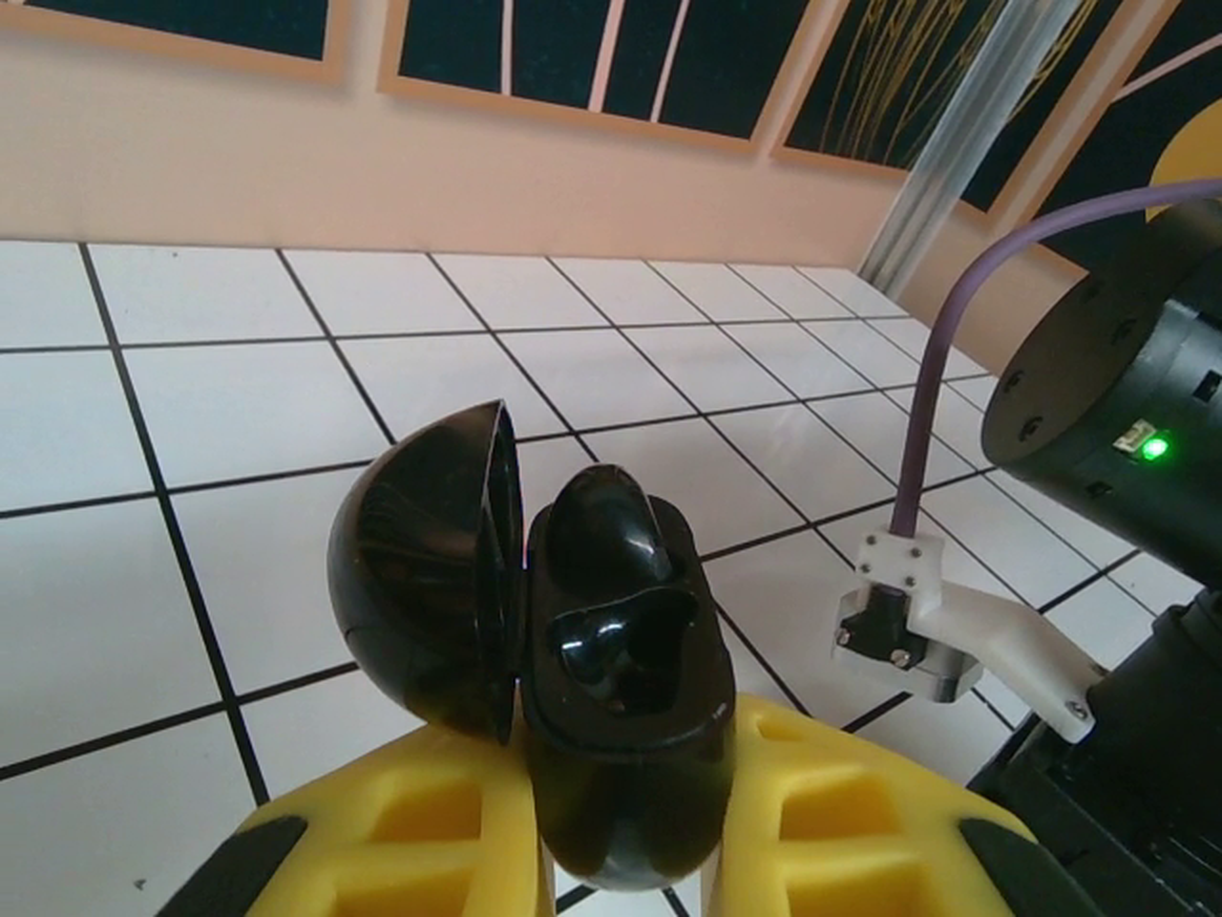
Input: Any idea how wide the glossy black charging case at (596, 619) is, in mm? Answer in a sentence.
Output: The glossy black charging case at (596, 619) is approximately 46 mm in width.
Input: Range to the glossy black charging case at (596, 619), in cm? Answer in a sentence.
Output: Relative to the camera, the glossy black charging case at (596, 619) sits at a depth of 7.6 cm.
